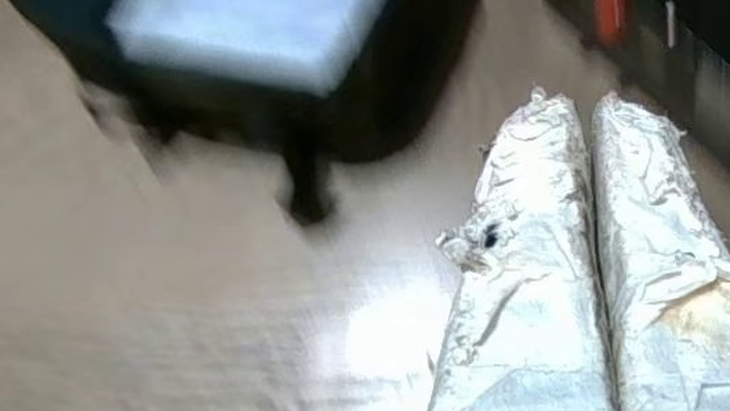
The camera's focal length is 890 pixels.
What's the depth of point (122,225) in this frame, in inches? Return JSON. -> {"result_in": 32.4}
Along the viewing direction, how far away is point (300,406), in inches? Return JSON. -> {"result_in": 29.3}
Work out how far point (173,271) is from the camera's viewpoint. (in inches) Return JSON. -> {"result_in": 31.5}
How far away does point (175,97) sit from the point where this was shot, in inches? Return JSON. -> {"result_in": 29.3}
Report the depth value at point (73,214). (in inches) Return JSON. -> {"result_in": 32.9}
